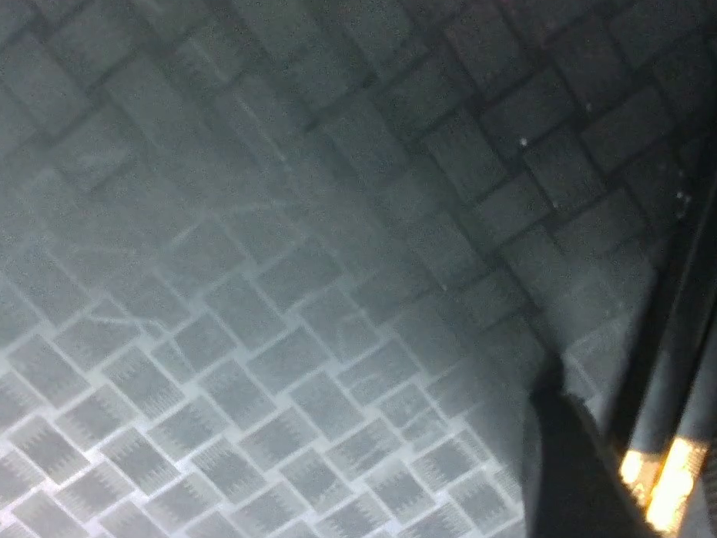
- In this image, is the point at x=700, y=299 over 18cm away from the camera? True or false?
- False
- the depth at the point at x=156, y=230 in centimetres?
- About 10.6cm
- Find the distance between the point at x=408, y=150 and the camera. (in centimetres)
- About 10.2cm
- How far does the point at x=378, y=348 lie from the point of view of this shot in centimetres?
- About 11.5cm
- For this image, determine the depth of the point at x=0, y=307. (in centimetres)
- About 10.9cm
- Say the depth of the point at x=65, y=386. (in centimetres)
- About 11.5cm
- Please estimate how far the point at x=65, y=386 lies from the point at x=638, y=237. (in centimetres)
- About 9.5cm
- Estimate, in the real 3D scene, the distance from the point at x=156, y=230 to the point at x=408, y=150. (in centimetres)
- About 4.0cm
